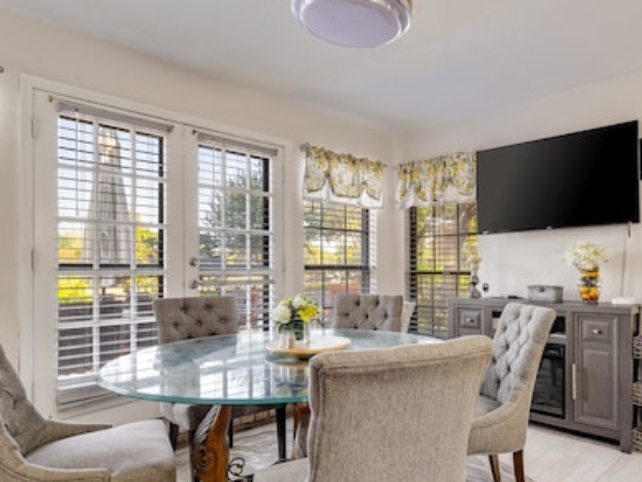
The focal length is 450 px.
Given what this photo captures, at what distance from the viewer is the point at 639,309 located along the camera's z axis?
2.74 metres

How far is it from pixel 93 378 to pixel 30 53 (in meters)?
1.93

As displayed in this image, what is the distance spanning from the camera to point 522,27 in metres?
2.60

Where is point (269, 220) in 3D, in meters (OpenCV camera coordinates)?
(-0.39, -0.16, 3.95)

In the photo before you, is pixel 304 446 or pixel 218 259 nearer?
pixel 304 446

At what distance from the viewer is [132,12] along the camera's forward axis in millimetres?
2822

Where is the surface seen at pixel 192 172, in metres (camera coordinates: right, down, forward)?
(-0.88, -0.48, 3.52)

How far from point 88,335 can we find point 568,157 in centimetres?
355

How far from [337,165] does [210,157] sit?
1.16m

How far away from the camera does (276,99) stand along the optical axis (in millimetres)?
3991

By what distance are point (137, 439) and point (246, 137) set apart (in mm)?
2514

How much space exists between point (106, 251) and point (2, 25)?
1.33m

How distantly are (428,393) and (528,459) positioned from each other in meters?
2.09

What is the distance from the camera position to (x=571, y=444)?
2716mm

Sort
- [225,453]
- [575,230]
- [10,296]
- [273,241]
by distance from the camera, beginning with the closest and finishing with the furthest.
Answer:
[225,453]
[10,296]
[575,230]
[273,241]

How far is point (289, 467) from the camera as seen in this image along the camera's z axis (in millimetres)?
1464

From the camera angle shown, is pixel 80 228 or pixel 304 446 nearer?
pixel 304 446

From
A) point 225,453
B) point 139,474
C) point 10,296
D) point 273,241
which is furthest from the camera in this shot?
point 273,241

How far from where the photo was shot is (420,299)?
4599 millimetres

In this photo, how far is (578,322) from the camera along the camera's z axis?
285cm

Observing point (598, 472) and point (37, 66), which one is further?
point (37, 66)

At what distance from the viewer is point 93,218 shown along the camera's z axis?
3130 millimetres

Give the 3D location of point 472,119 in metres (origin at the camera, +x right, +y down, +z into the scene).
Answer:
(1.44, -1.13, 4.14)
